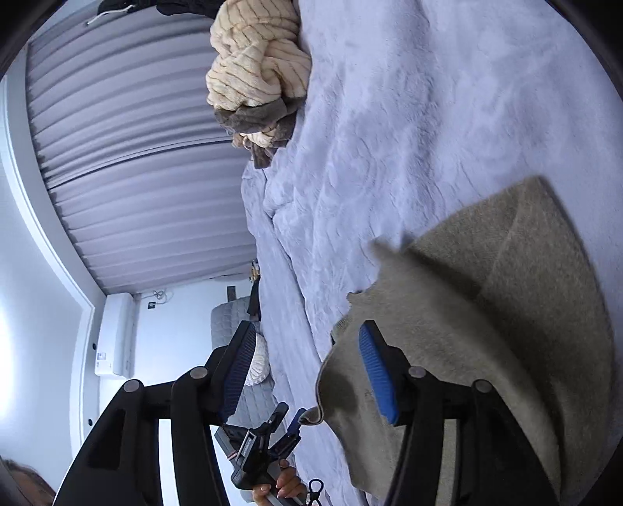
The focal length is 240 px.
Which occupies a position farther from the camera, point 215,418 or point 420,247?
point 420,247

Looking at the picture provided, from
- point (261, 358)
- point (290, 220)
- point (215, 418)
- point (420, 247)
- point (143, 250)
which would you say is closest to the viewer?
point (215, 418)

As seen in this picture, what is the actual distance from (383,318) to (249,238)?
1.850 m

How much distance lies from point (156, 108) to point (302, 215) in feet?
4.385

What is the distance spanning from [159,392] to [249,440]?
0.951 feet

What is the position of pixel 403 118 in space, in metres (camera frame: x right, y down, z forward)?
(0.053, -0.081, 0.108)

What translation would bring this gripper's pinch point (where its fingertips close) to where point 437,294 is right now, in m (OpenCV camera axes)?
(0.069, -0.020, -0.014)

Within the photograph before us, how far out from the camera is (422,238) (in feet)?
0.415

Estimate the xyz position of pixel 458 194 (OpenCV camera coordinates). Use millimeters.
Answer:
(75, -34, 99)

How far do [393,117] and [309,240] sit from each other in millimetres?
294

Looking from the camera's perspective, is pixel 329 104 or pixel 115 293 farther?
pixel 115 293

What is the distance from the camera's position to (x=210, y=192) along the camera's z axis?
1519 millimetres

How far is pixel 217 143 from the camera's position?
1.283 metres

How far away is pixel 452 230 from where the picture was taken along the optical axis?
10.5 cm

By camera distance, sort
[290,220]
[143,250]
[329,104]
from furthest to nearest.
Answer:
[143,250] → [290,220] → [329,104]

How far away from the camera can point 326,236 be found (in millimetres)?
271

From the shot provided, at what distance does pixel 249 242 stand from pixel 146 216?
2.896ft

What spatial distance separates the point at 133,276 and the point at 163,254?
44.4cm

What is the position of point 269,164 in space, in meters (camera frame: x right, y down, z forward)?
(-0.096, -0.249, 0.558)

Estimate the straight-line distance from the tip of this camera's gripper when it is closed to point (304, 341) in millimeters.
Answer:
456

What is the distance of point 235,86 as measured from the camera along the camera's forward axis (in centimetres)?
25.9

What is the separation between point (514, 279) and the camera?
0.074 meters

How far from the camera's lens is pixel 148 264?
1.754 meters

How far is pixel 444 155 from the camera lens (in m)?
0.098

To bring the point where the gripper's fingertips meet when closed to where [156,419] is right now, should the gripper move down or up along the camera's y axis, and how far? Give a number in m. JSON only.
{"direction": "down", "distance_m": 0.020}

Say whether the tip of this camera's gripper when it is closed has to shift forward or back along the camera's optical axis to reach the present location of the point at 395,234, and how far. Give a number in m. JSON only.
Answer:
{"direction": "forward", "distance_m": 0.027}

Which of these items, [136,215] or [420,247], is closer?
[420,247]
